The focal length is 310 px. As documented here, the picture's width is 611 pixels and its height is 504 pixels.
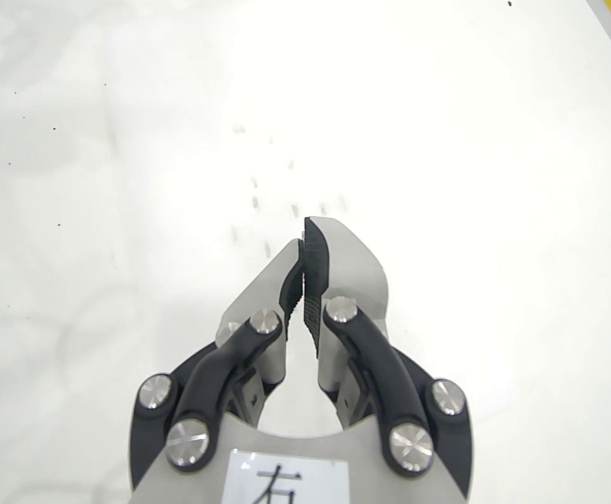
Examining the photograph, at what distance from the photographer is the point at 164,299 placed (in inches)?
6.79

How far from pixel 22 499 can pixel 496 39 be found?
0.438 meters

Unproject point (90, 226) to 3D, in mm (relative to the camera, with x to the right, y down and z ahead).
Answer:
(-129, -15, 175)

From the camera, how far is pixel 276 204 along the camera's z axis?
0.186 metres

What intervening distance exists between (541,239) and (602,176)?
7.6 centimetres

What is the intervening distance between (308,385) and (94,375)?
0.399 ft

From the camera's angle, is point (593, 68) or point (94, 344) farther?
point (593, 68)

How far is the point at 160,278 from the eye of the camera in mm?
174

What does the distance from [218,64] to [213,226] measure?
0.114 meters

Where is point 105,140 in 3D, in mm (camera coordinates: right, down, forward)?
(-126, -71, 182)

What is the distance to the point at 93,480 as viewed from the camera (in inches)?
6.20

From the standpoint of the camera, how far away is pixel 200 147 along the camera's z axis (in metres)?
0.187

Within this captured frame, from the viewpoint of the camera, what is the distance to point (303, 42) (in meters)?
0.205

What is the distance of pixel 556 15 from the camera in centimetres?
23.4

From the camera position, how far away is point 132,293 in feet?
0.563

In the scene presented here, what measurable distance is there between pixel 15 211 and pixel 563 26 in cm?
42.9

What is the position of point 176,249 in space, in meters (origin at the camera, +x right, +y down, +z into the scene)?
(-0.074, -0.002, 0.177)

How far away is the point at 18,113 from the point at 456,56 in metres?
0.311

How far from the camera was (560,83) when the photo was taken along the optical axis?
0.732ft
